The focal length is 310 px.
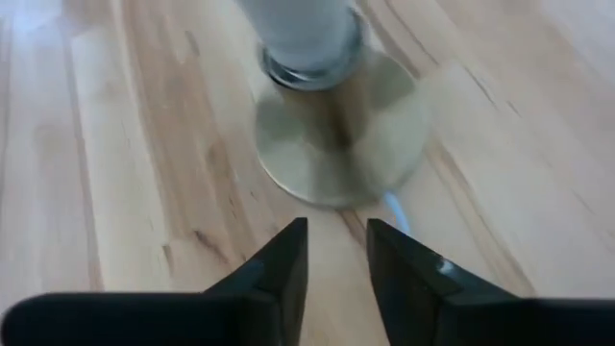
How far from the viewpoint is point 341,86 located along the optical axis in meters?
0.115

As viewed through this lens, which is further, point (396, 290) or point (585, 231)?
point (585, 231)

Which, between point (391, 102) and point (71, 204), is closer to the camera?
point (391, 102)

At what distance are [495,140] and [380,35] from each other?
97 mm

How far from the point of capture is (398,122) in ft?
0.594

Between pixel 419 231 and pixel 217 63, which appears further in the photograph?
pixel 217 63

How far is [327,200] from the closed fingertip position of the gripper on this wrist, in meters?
0.068

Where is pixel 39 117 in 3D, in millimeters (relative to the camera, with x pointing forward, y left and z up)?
(245, 215, 46)

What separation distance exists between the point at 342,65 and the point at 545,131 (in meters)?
0.127

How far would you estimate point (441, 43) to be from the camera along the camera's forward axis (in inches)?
7.46

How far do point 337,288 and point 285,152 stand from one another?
0.276ft

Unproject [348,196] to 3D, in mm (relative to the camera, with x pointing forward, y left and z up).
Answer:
(175, -22, -12)

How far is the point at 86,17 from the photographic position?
10.56 inches

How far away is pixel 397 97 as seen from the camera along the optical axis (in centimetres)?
18.6

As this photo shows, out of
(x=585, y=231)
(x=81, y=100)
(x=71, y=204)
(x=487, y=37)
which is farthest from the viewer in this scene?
(x=81, y=100)

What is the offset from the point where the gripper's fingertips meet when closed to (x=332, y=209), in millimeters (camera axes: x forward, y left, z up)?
(66, -3, 0)

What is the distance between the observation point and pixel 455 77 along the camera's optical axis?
18.1 centimetres

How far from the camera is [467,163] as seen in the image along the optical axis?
16.6cm

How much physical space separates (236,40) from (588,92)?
0.217 metres

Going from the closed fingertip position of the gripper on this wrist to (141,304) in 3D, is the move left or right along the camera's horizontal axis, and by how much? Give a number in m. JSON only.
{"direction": "left", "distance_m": 0.029}

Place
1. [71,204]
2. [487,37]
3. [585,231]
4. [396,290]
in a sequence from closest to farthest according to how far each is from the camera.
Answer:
[396,290] < [585,231] < [487,37] < [71,204]

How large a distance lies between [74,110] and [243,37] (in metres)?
0.145

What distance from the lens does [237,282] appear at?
2.40 inches

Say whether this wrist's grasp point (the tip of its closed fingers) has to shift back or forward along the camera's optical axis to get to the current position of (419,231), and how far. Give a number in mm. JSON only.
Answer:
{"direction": "forward", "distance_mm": 53}

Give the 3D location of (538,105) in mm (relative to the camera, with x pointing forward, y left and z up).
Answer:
(167, -125, 38)

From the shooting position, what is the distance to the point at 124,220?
20.2cm

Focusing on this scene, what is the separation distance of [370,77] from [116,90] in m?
0.191
